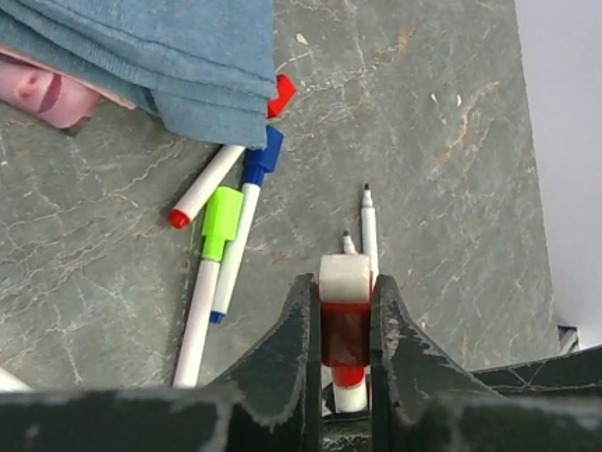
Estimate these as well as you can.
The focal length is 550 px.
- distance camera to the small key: small key not found
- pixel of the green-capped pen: 223,223
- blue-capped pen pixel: 261,155
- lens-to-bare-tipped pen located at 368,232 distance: 36 cm
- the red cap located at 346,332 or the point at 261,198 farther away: the point at 261,198
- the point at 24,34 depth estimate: 19 cm
